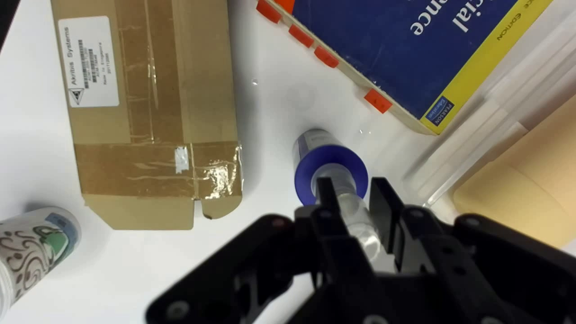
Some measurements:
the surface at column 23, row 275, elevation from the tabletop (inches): 4
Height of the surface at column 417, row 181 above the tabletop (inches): 0
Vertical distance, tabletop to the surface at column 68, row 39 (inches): 2
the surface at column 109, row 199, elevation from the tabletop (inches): 2
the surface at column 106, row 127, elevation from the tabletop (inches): 2
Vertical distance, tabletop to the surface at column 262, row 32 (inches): 0
